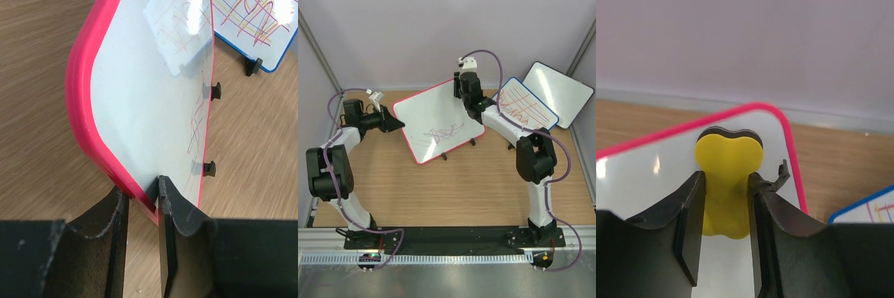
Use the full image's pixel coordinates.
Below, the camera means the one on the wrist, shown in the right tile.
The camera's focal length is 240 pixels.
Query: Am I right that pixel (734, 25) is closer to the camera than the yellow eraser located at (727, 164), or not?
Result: No
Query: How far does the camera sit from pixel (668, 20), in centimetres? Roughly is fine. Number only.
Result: 29
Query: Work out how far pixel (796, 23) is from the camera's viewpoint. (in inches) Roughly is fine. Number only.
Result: 11
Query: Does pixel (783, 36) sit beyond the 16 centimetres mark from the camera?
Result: Yes
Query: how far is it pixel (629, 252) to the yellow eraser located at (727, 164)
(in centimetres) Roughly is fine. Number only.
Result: 10
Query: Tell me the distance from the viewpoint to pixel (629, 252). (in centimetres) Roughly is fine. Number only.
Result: 4
